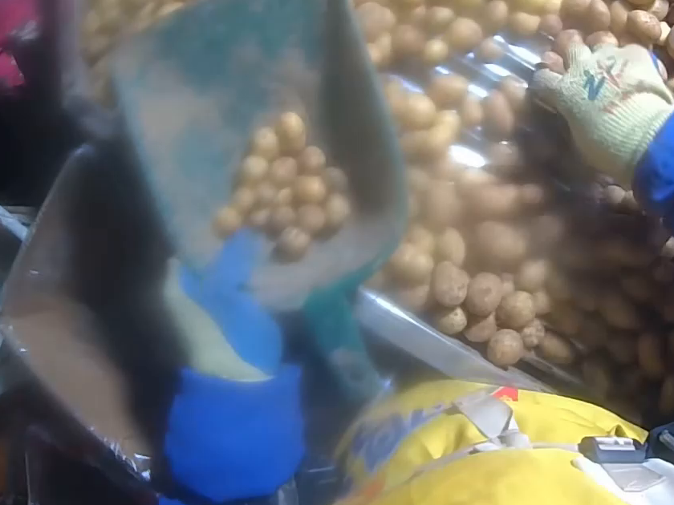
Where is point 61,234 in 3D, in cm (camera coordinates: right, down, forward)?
(-31.5, -1.1, 50.0)

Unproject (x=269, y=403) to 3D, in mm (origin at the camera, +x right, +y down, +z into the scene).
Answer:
(-48, 105, 330)

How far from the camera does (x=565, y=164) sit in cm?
41.7

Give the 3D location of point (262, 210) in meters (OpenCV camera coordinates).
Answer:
(-0.060, -0.033, 0.397)

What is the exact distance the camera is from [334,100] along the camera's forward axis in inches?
14.34

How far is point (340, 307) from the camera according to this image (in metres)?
0.359

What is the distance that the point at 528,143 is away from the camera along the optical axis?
0.421 m

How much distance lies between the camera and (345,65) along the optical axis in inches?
13.61

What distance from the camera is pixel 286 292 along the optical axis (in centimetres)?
38.0

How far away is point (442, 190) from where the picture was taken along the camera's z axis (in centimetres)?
42.3

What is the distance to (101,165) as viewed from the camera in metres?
0.476

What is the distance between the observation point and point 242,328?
1.090ft

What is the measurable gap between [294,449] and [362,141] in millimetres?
234
